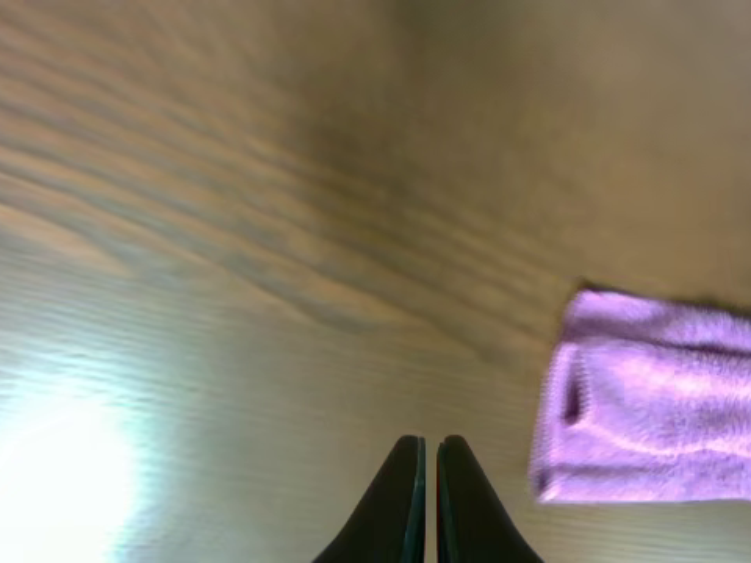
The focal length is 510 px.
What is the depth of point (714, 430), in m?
0.321
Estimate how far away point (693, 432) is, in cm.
31.4
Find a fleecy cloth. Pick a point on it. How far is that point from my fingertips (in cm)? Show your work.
Where the fingertips would meet: pixel (423, 462), depth ~ 9.5 cm
Fleecy cloth: pixel (711, 405), depth ~ 31.8 cm
Ahead = object depth - fingertip depth = 31.8 - 9.5 = 22.3 cm
Right of the fingertips ~ 17.9 cm
Down from the fingertips ~ 4.4 cm
Distance = sqrt(ahead**2 + right**2 + down**2) = sqrt(22.3**2 + 17.9**2 + 4.4**2) = 28.9 cm
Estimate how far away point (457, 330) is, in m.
0.253
